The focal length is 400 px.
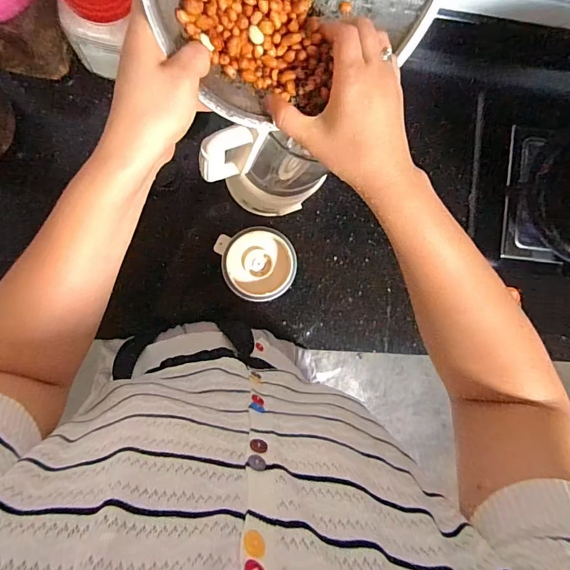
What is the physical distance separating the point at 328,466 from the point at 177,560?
0.116m

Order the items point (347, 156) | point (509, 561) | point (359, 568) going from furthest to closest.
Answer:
point (347, 156) > point (509, 561) > point (359, 568)

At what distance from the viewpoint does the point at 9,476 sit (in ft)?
0.718

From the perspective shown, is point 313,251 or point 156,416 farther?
point 313,251

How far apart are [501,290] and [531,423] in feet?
0.330

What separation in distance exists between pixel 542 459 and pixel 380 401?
1.329 metres

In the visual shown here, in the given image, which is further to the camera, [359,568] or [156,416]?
[156,416]

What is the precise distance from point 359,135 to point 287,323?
42.8cm

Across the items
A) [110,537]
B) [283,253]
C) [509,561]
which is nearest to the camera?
[110,537]

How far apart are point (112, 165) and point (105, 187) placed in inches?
0.60

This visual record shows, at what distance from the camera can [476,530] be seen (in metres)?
0.277

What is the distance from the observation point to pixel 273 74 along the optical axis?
0.339 m

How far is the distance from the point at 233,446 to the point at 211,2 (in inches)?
12.66

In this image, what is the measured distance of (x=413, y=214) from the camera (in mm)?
321

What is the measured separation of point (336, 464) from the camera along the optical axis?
0.287m

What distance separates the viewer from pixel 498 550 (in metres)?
0.260

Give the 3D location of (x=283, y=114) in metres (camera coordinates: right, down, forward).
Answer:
(-0.002, -0.138, 0.320)

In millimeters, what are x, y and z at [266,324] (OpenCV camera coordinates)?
(-33, 65, 684)

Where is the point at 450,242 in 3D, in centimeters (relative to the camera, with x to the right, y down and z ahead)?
(12.8, -3.4, 32.5)

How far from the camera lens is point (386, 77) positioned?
31.0cm

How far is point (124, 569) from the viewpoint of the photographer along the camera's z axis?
19.0 centimetres

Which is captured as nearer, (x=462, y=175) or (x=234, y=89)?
(x=234, y=89)

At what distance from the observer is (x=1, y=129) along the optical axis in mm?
540
